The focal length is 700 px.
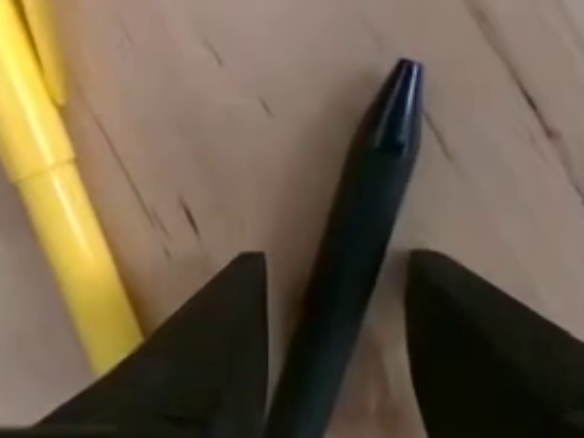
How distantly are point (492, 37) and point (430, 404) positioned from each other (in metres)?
0.04

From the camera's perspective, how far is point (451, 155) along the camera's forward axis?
7.8 centimetres

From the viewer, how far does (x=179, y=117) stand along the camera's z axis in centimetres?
8.1

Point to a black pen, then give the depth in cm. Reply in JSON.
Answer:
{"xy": [346, 254], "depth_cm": 8.2}

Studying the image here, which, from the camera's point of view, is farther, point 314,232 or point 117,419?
point 314,232

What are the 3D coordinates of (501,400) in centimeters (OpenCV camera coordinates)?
(1.9, 1.7, 6.7)

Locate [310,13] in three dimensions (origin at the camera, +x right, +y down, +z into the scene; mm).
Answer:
(2, -23, 75)

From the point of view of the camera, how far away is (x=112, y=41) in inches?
3.12

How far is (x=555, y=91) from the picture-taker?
7.4cm

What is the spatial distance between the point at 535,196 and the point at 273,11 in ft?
0.12

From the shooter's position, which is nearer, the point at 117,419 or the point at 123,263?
the point at 117,419

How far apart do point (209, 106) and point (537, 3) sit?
0.04m

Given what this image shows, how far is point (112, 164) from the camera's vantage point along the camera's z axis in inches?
3.33

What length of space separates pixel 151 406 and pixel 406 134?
4.0 cm

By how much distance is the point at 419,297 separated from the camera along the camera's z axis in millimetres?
80

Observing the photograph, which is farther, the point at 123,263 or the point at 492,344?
the point at 123,263

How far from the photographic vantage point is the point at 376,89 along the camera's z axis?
0.08 metres

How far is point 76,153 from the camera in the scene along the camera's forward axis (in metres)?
0.09
